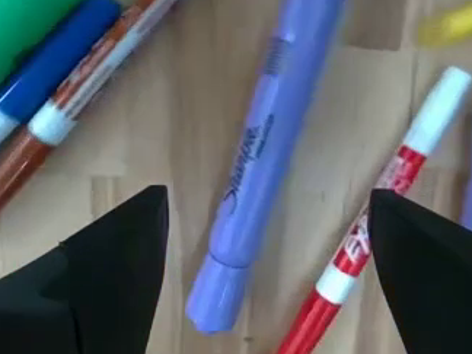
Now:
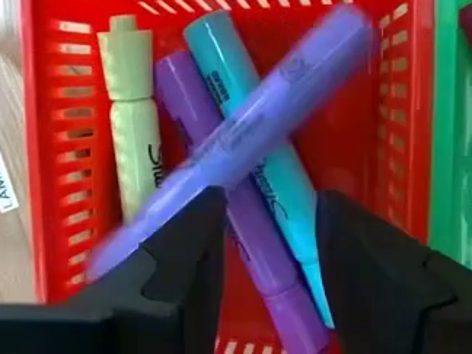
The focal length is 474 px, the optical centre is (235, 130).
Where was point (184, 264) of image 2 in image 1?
on the gripper
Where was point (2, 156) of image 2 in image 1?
out of view
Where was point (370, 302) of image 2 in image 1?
on the gripper
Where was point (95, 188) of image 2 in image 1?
out of view
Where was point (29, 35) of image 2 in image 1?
out of view
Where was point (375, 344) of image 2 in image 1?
on the gripper
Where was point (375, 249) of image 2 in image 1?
on the gripper
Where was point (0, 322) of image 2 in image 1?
on the gripper
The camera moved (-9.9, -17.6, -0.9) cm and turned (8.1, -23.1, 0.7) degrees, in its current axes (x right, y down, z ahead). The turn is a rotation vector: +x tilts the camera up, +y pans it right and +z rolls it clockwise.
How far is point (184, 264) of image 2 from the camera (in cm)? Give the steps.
In image 1: it moves with the camera, so can't triangulate
Estimated depth ≈ 6.8 cm
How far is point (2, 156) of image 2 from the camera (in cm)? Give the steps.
In image 1: out of view, so can't triangulate
Estimated depth ≈ 18.1 cm
